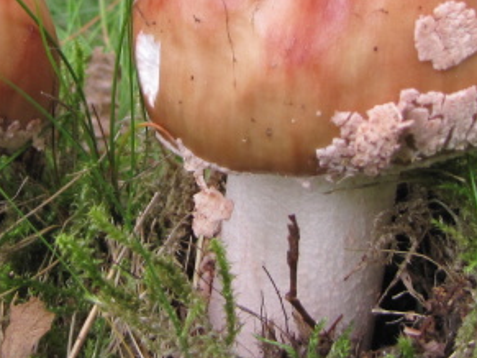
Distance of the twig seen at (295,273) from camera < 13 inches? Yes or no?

yes

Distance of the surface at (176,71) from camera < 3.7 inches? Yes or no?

no

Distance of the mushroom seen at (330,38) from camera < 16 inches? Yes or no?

yes

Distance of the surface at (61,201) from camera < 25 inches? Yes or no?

yes

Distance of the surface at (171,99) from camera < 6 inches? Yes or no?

no

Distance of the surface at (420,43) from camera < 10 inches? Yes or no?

yes

